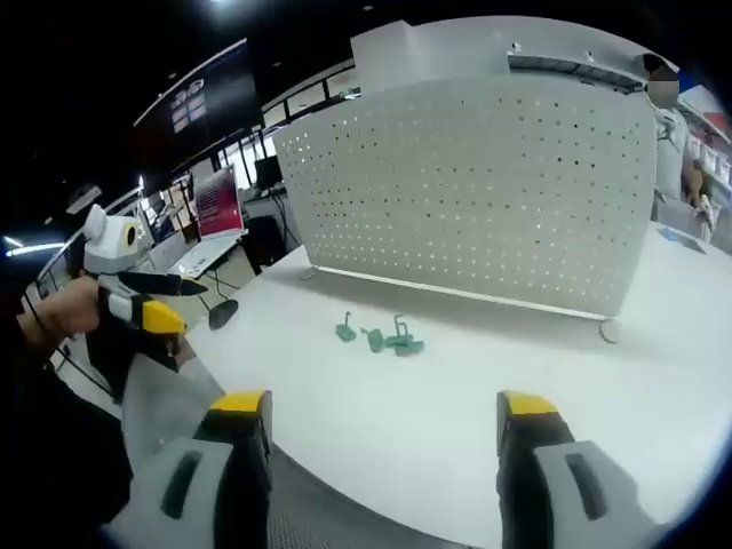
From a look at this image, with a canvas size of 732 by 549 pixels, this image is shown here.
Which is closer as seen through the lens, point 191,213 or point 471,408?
point 471,408

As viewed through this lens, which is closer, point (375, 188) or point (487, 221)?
point (487, 221)

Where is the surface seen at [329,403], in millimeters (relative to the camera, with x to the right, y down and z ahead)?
(-70, 169, 299)

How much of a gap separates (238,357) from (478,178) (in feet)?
1.71

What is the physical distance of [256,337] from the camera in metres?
0.44

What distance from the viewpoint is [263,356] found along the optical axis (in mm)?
394

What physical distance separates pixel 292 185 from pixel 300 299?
0.868 ft

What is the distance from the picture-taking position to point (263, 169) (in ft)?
8.27

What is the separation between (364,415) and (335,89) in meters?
4.40

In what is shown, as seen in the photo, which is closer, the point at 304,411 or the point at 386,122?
the point at 304,411

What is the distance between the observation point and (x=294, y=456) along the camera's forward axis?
0.759ft

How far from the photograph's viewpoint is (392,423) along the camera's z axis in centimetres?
26.1

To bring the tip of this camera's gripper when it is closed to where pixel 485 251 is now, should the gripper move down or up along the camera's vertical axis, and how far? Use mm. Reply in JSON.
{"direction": "up", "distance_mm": 104}

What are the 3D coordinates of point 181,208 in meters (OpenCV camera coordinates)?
(-3.661, -1.326, 3.166)

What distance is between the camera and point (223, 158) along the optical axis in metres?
4.78

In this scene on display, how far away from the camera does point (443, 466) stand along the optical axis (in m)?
0.20

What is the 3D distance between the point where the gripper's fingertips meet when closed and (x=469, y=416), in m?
0.19

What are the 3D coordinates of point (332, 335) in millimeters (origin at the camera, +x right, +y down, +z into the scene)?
(-86, 97, 415)

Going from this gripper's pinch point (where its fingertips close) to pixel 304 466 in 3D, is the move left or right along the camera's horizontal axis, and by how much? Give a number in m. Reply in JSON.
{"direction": "left", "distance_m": 0.104}

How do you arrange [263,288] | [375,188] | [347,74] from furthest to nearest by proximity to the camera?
1. [347,74]
2. [263,288]
3. [375,188]

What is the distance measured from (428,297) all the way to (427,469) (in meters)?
0.31

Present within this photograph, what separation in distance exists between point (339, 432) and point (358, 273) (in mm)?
375

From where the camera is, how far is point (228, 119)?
0.49 meters

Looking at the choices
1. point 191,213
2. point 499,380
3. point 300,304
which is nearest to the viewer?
point 499,380

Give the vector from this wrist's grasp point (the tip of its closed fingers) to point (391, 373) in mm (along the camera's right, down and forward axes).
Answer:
(4, 76, 200)

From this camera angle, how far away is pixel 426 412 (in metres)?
0.27

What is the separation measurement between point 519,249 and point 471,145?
6.83 inches
